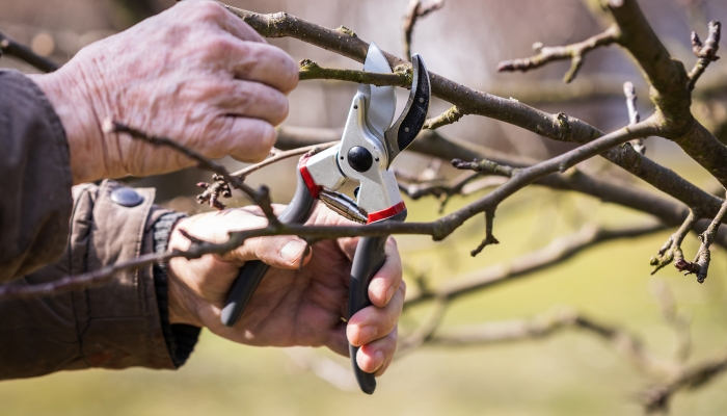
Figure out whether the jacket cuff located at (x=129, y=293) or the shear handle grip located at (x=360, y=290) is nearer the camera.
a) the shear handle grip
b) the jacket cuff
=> a)
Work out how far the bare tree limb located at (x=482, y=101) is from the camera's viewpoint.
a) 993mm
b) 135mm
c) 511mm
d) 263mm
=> c)
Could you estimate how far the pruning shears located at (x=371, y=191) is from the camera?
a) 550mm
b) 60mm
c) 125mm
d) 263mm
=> a)
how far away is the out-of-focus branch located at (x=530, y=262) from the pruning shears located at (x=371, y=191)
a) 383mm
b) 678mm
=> a)
